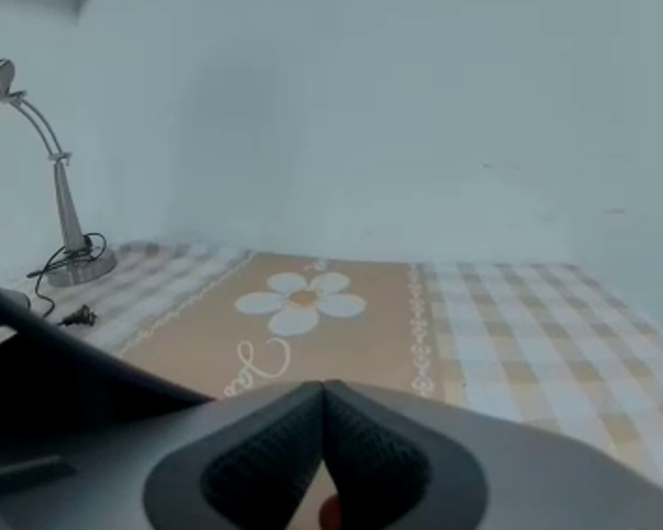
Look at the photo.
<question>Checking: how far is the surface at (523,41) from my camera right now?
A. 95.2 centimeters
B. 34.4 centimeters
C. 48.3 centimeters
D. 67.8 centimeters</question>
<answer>B</answer>
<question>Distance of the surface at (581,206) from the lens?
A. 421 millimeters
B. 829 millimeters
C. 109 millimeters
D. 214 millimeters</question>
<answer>A</answer>
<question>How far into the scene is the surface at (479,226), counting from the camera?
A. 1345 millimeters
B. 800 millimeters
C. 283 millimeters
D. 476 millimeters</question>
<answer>D</answer>
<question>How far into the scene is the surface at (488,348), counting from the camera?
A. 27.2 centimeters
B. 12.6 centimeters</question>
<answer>A</answer>
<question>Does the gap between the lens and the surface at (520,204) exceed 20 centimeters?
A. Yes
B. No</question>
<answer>A</answer>
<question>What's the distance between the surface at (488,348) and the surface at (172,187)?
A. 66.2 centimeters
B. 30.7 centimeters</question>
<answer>A</answer>
